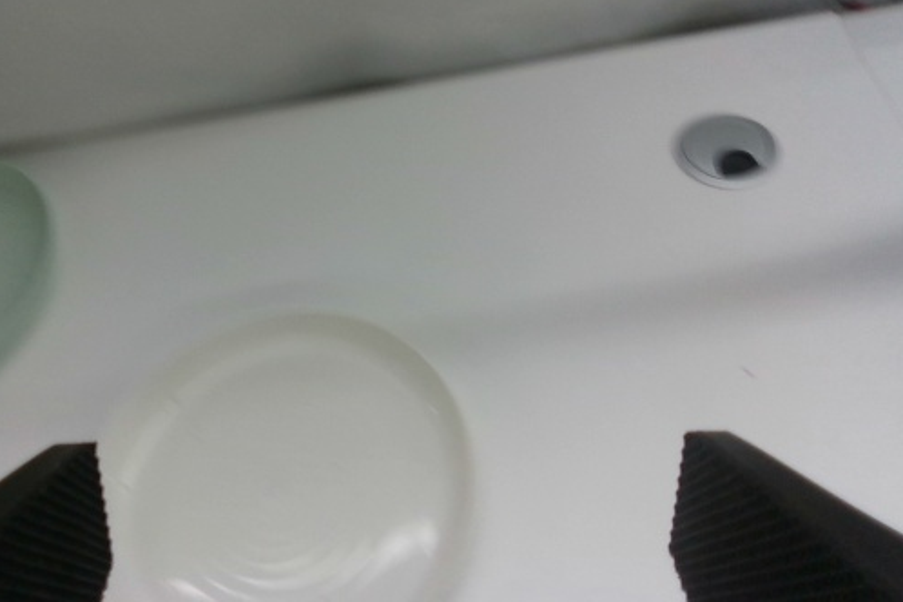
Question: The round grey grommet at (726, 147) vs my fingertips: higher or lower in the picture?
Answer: The round grey grommet at (726, 147) is higher in the picture.

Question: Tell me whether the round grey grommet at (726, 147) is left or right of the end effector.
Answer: I'd say right.

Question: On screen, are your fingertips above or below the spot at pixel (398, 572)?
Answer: The fingertips appear above the spot at pixel (398, 572) in the shot.

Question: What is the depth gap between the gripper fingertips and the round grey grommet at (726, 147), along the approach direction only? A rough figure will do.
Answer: Something like 38 centimeters.

